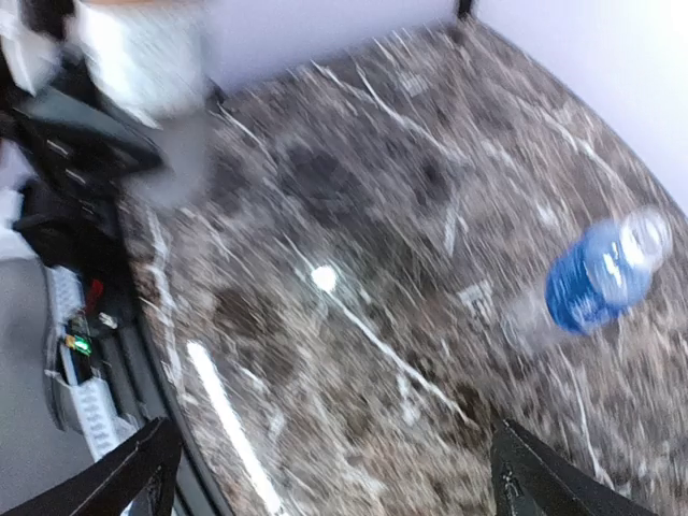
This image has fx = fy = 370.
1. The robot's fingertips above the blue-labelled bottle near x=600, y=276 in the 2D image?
No.
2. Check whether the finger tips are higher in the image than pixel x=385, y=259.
No.
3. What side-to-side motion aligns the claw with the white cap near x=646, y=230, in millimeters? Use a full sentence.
Measured sideways from the fingers, the position of the white cap near x=646, y=230 is 184mm right.
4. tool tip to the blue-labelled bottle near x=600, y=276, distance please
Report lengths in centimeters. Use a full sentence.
Measured from the fingertips, the blue-labelled bottle near x=600, y=276 is 20.0cm away.
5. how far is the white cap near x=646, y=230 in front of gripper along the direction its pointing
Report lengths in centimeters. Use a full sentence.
The axial distance from the jaws to the white cap near x=646, y=230 is 9.3cm.
